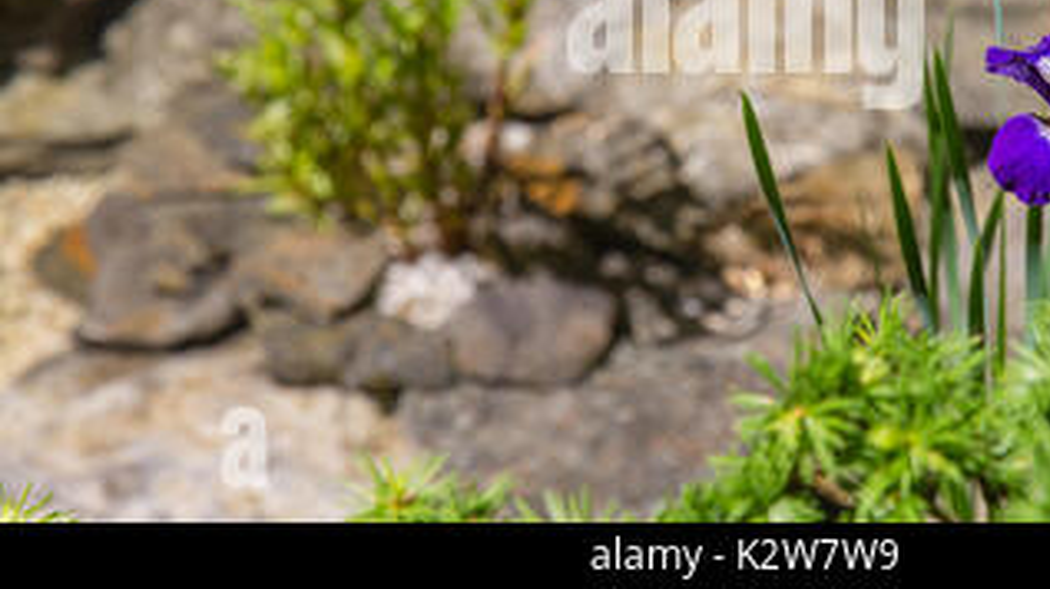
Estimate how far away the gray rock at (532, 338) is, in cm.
146.6
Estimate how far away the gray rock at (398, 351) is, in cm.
143.5
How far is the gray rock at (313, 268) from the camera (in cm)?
150.8
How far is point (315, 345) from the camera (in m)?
1.447
